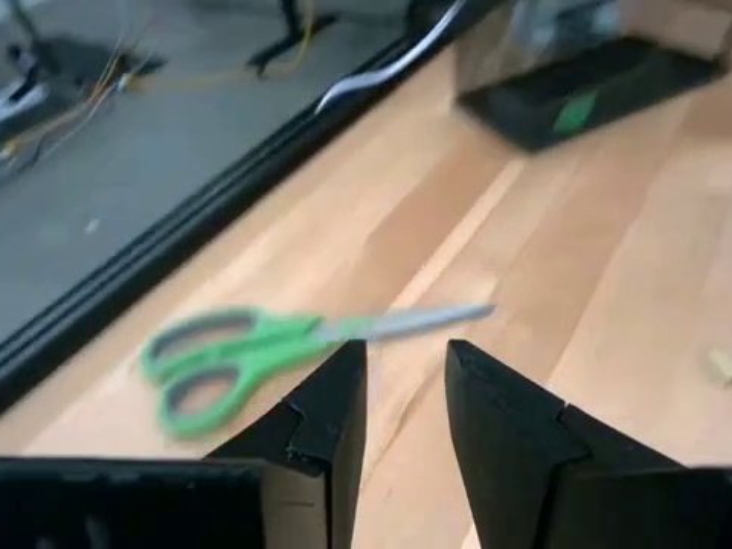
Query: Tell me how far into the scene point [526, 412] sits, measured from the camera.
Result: Approx. 0.072 meters
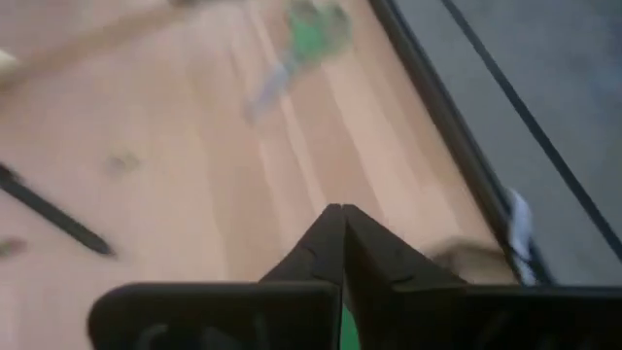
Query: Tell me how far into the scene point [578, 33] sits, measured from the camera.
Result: Approx. 1.883 meters
